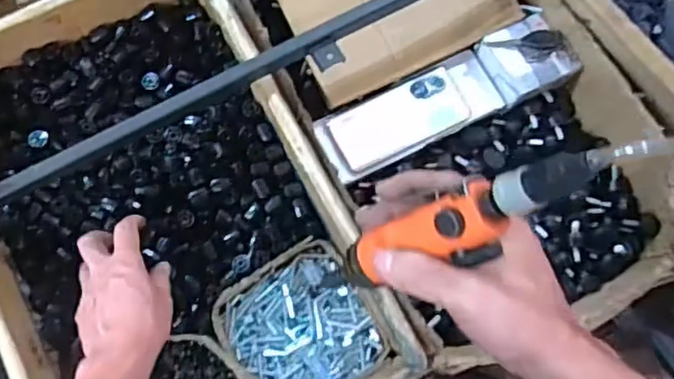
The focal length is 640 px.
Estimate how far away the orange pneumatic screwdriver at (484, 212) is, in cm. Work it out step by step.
Edge pixels: (355, 277), (596, 158)
True span parallel to the image plane: about 17.5 cm
Span in pixels = sqrt((596 - 355)^2 + (277 - 158)^2) = 269 px
Depth = focal length * true span / span in pixels = 640 * 17.5 / 269 = 41.6 cm
